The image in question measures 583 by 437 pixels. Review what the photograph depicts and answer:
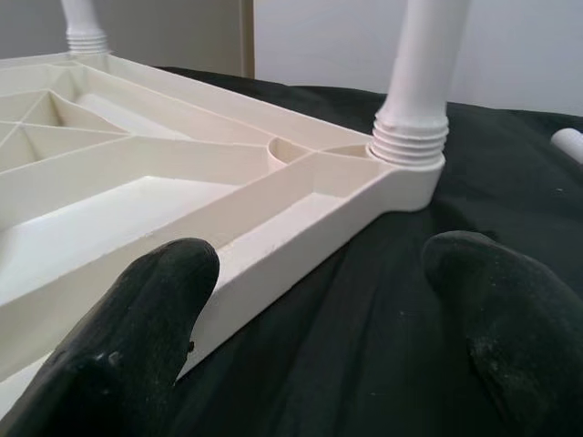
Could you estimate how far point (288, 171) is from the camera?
17.4 cm

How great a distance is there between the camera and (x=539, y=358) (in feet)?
0.207

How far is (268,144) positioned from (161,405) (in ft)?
0.577

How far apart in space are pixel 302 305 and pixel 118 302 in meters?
0.085

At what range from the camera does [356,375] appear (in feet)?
0.374

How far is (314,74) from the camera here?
50.1 cm

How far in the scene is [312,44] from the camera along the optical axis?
48.7 cm

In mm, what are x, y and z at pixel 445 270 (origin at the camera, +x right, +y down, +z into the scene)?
(37, 14, 89)

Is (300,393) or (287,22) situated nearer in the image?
(300,393)

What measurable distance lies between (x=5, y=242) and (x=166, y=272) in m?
0.111

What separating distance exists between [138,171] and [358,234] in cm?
11.9

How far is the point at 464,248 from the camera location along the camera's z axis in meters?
0.086

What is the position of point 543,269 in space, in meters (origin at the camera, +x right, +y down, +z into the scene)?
(0.048, 0.011, 0.071)

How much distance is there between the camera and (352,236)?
6.64 inches

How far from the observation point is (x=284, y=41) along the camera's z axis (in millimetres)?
500

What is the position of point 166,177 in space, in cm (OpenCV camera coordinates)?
(-6.7, -2.0, 19.6)

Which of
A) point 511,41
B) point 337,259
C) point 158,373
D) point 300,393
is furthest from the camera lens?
point 511,41

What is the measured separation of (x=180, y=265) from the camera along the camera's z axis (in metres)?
0.079

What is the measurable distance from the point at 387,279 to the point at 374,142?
0.261 ft

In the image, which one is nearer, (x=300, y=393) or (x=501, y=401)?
(x=501, y=401)

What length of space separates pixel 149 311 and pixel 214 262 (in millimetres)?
31

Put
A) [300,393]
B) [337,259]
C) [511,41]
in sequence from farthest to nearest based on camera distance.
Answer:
[511,41]
[337,259]
[300,393]
